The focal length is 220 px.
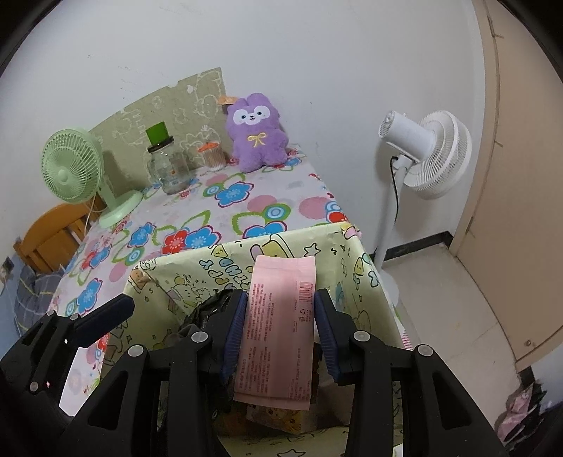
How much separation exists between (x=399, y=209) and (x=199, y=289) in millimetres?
939

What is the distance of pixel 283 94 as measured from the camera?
506 millimetres

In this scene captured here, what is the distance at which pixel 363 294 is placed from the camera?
12.5 cm

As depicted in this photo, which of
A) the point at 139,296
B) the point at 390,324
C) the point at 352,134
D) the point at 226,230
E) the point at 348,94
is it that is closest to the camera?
the point at 390,324

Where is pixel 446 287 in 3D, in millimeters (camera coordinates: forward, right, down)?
(893, 894, 247)

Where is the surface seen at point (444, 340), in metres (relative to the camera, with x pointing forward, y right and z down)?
(0.704, 0.756, 0.459)

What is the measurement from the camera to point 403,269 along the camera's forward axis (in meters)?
1.05

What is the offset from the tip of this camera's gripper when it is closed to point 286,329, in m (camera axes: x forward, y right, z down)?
(-0.023, 0.003, 0.010)

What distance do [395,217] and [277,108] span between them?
0.51m

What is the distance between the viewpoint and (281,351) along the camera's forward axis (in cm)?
9.9

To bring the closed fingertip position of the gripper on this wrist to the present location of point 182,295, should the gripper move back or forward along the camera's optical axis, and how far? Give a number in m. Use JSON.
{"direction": "forward", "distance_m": 0.064}

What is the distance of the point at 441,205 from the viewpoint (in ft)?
2.86

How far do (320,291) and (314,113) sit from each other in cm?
59.8

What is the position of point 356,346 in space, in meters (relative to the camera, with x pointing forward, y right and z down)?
(0.071, 0.029, 0.039)

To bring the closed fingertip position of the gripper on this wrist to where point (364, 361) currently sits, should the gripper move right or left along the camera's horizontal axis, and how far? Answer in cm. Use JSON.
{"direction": "right", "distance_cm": 2.8}

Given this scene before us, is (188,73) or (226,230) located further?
(188,73)

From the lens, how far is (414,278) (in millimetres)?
991

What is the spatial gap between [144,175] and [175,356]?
71.1 centimetres

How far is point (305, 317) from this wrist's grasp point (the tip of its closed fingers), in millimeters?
23

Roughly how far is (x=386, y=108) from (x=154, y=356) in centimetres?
78.4

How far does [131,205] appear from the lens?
50.9cm

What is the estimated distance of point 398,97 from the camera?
20.41 inches

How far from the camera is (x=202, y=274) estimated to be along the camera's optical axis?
0.574ft

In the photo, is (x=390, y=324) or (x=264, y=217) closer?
(x=390, y=324)

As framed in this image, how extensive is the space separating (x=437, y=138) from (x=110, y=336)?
2.390 ft

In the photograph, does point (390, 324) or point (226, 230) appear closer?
point (390, 324)

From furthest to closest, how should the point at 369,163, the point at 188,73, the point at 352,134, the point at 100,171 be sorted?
the point at 369,163
the point at 352,134
the point at 188,73
the point at 100,171
